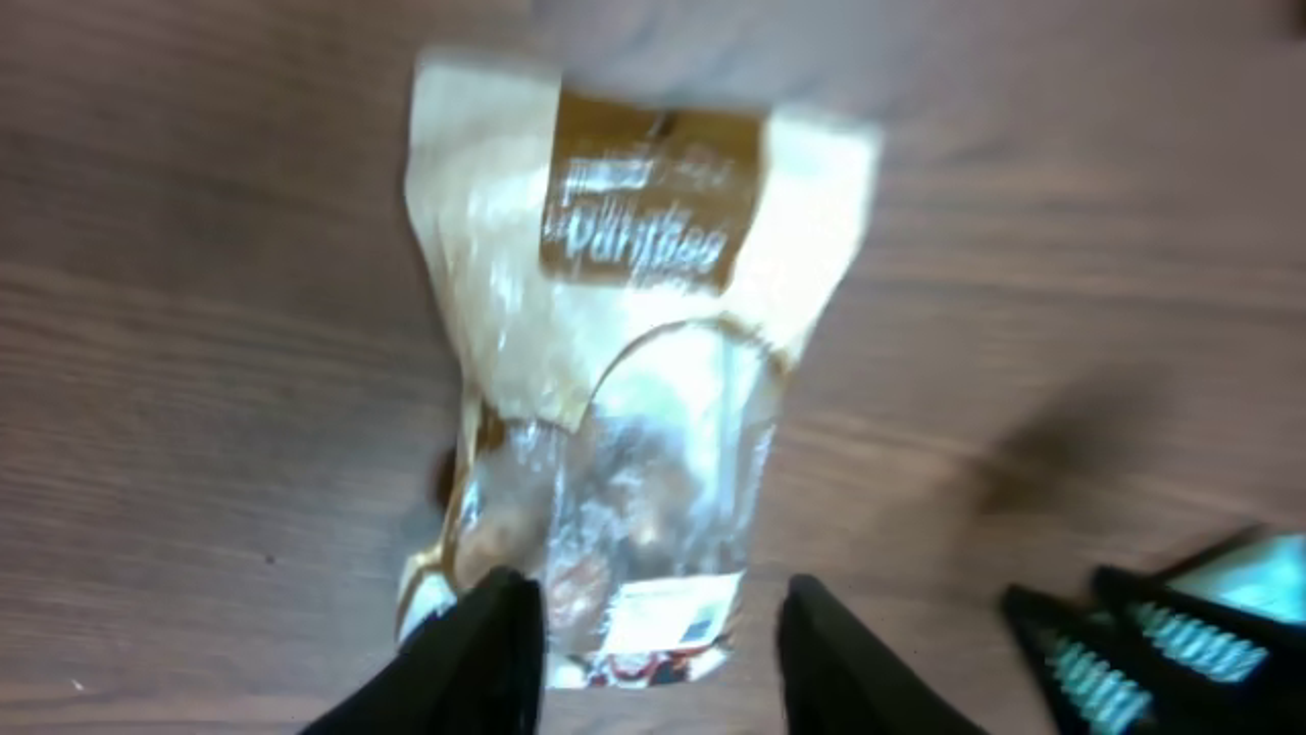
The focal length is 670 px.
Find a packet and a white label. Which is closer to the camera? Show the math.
Packet: pixel (641, 233), depth ≈ 21.4 cm
White label: pixel (668, 613), depth ≈ 24.6 cm
Comparison: 21.4 < 24.6
Closer: packet
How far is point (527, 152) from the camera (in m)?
0.20
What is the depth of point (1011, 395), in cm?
28.7
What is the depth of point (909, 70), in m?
0.24
